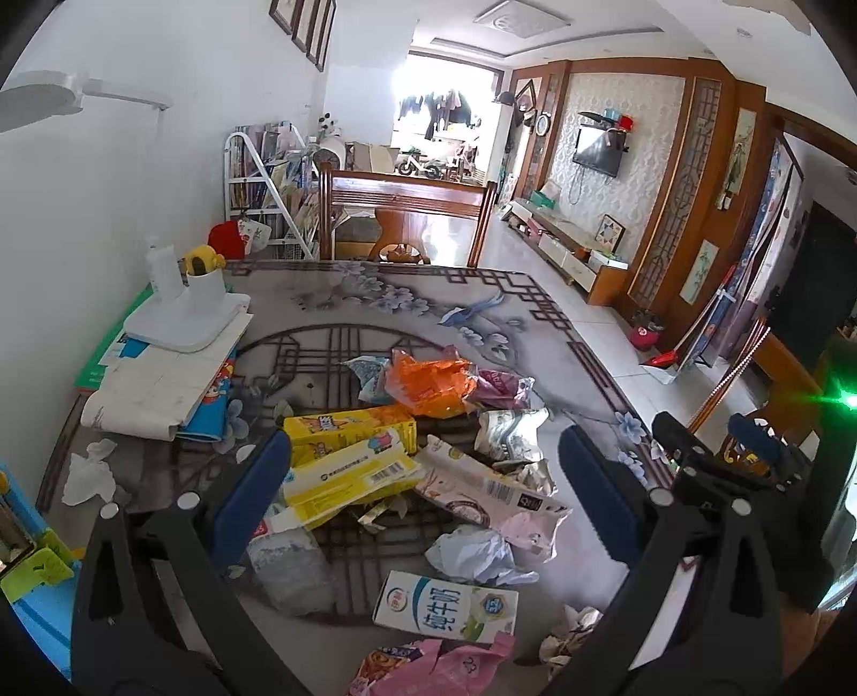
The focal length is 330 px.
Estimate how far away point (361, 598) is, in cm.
21.5
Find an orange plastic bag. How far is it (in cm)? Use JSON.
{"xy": [433, 387], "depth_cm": 36.1}
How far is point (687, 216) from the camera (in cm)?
172.0
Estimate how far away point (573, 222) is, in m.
3.15
